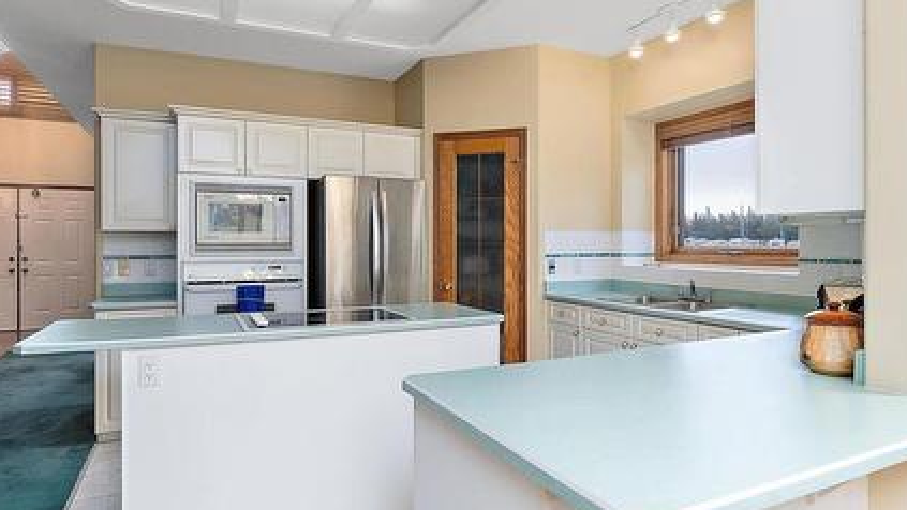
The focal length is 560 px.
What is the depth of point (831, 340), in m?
1.493
